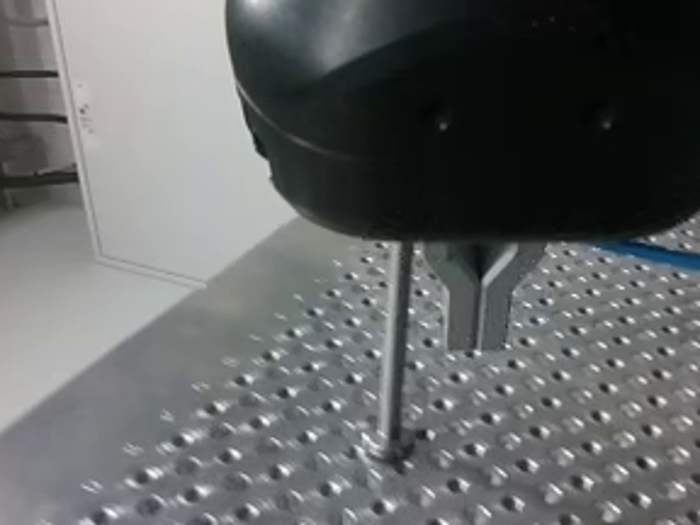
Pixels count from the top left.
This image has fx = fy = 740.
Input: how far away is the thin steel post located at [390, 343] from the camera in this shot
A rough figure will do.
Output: ~25 centimeters
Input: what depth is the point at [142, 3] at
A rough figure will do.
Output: ~148 centimeters
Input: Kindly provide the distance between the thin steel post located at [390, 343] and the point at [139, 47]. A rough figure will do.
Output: ~142 centimeters
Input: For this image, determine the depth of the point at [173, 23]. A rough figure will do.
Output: ~147 centimeters
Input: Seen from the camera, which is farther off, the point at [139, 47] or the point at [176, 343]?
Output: the point at [139, 47]
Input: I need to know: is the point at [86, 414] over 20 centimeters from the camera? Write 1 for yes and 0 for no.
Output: 1
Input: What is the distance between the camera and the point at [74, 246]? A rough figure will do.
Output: ~197 centimeters
